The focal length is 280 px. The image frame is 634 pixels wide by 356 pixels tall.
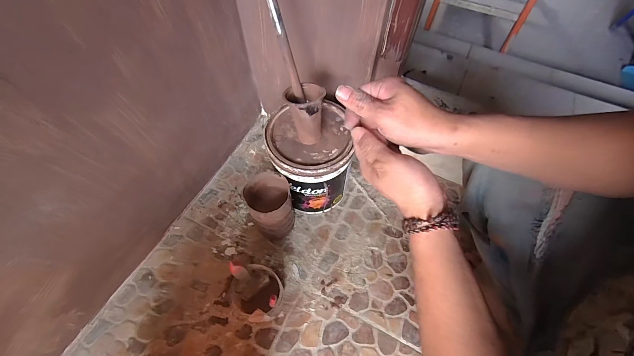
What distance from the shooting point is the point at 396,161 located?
0.263 m

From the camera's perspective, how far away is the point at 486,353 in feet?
0.737

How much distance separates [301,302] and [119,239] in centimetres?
37.7

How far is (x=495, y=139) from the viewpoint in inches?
10.67

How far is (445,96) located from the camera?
0.655m

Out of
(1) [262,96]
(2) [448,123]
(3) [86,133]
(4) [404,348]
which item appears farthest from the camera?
(1) [262,96]

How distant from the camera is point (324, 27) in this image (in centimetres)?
50.9

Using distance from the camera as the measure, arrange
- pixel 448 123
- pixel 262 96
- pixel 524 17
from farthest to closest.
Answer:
1. pixel 524 17
2. pixel 262 96
3. pixel 448 123

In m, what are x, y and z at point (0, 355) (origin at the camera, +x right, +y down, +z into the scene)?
(-0.492, 0.276, 0.439)

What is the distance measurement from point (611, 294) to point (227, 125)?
0.690m

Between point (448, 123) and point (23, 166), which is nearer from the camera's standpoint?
point (448, 123)

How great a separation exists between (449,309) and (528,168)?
165mm

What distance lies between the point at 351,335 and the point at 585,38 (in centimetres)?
207.1

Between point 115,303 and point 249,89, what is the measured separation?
1.848 feet

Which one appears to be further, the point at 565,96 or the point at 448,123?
the point at 565,96

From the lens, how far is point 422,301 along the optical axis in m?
0.257

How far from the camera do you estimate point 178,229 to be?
0.657 meters

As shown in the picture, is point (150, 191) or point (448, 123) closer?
point (448, 123)

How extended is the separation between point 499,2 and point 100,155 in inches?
86.19

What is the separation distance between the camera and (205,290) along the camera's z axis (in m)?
0.590

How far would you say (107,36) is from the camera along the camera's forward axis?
0.383 meters

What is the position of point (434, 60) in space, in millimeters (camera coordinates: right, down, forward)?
(372, -375, 896)

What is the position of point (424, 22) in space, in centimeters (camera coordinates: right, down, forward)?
(54.6, -79.3, 143.9)
